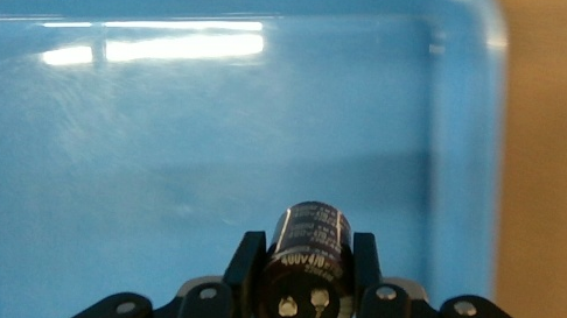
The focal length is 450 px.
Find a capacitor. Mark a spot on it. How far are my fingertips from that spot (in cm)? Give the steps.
Where the fingertips would meet: pixel (307, 274), depth ~ 16.4 cm
Capacitor: pixel (305, 288), depth ~ 12.9 cm
Forward = object depth - fingertip depth = 12.9 - 16.4 = -3.5 cm
Right of the fingertips ~ 0.1 cm
Down from the fingertips ~ -1.0 cm
Straight-line distance = sqrt(forward**2 + right**2 + down**2) = sqrt((-3.5)**2 + 0.1**2 + (-1.0)**2) = 3.6 cm
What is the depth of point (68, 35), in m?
0.239
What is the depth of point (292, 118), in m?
0.247
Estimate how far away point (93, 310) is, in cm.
10.9
